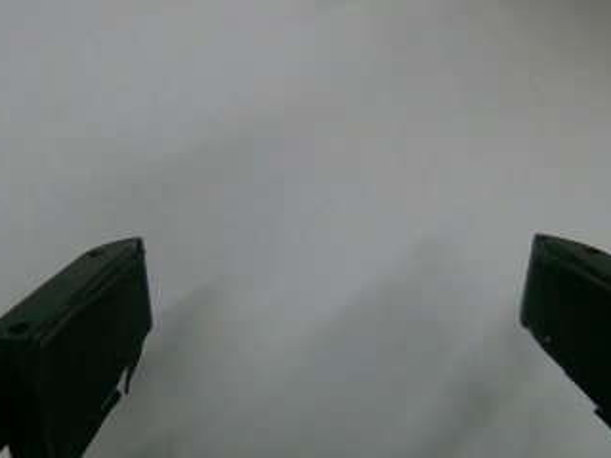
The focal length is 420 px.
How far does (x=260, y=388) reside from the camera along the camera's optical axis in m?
0.105

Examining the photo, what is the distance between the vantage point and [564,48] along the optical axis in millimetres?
190

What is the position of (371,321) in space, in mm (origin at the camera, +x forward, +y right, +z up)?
(117, 18, -26)

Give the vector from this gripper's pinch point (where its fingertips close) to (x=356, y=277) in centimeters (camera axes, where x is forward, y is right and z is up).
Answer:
(0.9, 0.9, -0.7)

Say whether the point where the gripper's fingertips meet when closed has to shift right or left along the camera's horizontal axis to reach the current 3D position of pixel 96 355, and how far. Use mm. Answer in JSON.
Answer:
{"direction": "left", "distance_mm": 41}

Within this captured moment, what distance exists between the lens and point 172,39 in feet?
0.566

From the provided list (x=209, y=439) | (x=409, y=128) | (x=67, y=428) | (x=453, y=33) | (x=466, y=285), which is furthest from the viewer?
(x=453, y=33)

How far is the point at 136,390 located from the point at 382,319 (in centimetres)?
6.7

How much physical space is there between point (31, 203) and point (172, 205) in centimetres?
4.4

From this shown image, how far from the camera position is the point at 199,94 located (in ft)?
0.516

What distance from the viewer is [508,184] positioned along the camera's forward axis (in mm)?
146

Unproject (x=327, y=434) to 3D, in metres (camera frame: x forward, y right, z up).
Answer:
(0.101, 0.005, -0.050)

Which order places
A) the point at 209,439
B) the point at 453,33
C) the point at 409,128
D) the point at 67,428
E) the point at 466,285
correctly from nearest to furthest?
the point at 67,428
the point at 209,439
the point at 466,285
the point at 409,128
the point at 453,33

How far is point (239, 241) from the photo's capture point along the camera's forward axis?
0.414 ft

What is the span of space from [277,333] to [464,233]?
6.8cm

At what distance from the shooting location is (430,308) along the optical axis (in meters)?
0.120

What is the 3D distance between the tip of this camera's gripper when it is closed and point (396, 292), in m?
0.025

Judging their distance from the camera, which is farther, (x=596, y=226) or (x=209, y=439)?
(x=596, y=226)

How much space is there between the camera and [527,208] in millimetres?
141

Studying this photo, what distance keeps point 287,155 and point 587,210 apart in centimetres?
10.4

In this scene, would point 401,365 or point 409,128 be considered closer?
point 401,365

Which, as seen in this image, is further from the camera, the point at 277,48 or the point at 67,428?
the point at 277,48

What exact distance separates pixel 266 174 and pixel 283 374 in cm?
6.6

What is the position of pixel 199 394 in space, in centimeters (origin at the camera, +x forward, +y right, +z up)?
(10.3, -2.7, -4.2)

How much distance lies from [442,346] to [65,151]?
135mm

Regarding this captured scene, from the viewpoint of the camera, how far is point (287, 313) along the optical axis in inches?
4.56

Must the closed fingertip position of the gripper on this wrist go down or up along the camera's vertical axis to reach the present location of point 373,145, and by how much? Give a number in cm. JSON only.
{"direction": "up", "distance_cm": 3.8}
